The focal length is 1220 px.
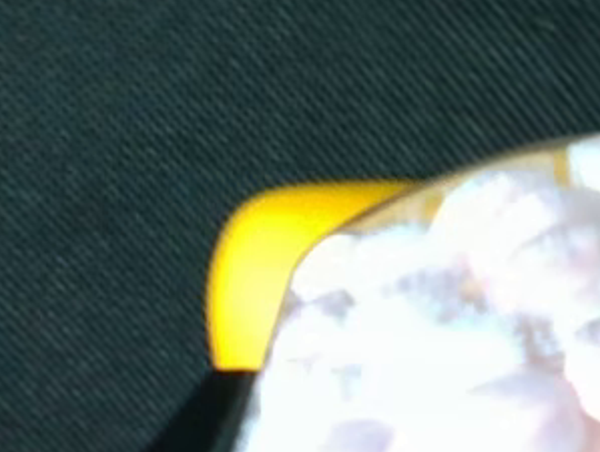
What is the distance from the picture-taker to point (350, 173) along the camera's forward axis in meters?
0.219

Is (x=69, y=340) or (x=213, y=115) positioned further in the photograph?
(x=69, y=340)

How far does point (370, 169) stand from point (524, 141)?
2.8 centimetres

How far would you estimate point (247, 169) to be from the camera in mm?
223

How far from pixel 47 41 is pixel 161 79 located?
0.022 meters

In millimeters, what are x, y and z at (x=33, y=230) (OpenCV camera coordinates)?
(-50, 0, 238)

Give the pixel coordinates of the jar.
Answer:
(506, 400)

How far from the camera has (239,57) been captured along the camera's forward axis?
217 mm

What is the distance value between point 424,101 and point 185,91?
4.3cm

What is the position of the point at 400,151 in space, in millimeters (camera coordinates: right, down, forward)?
(18, -13, 215)

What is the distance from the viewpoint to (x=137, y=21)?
219mm

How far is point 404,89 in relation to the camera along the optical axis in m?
0.211

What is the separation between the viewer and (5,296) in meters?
0.245

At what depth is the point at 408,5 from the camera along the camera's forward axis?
0.206 m

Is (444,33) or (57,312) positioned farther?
(57,312)

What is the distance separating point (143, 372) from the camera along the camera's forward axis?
0.243m

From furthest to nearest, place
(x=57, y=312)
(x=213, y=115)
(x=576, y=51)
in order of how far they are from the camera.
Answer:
(x=57, y=312)
(x=213, y=115)
(x=576, y=51)

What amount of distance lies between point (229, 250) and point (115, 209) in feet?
0.145
